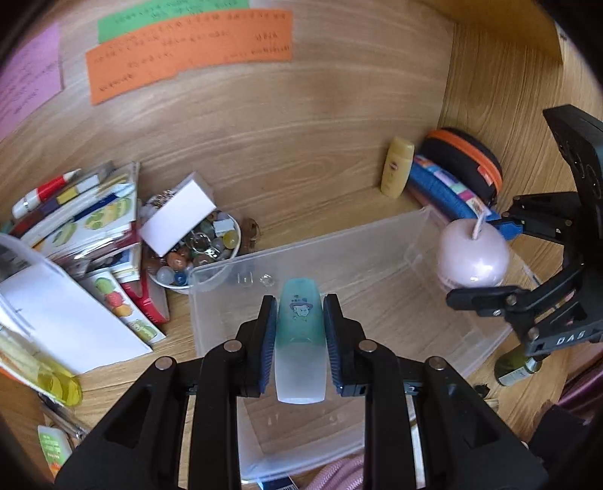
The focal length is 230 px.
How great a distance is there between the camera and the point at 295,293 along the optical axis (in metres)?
0.123

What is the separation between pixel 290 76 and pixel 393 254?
0.240m

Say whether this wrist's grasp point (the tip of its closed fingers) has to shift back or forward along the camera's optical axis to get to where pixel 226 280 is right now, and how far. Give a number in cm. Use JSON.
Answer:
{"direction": "forward", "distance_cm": 7.3}

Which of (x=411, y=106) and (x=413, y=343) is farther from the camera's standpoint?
(x=411, y=106)

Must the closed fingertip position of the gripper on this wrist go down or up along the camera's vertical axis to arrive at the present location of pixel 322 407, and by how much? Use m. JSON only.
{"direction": "down", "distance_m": 0.106}

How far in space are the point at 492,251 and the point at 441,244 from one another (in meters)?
0.039

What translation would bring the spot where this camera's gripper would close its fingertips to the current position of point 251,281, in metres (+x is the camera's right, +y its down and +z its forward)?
(-0.047, 0.001, 0.086)

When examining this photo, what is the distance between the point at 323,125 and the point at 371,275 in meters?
0.196

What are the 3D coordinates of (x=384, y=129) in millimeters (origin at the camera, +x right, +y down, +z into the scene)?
(130, -181, 317)

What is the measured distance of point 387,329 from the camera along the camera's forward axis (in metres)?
0.216

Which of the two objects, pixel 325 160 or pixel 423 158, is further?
pixel 423 158

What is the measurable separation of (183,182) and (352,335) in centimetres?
20.9

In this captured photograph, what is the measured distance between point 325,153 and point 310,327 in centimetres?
25.7

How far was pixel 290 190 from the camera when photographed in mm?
313

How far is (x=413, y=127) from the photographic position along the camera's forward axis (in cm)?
34.1

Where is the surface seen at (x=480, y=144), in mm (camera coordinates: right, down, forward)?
(289, -161, 265)

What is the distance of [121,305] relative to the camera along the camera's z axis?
5.75 inches

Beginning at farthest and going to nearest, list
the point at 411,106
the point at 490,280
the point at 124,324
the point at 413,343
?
the point at 411,106 → the point at 413,343 → the point at 124,324 → the point at 490,280

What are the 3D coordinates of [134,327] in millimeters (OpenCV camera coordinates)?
(-156, 77, 165)

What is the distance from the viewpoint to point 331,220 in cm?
33.2

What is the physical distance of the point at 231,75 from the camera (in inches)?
7.00

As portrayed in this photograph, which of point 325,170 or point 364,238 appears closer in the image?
point 364,238

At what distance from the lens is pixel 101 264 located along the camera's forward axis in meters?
0.127

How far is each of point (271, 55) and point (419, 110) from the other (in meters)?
0.278

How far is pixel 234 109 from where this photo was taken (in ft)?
0.672

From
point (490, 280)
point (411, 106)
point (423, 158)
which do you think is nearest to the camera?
point (490, 280)

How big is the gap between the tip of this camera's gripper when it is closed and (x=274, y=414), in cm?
11.7
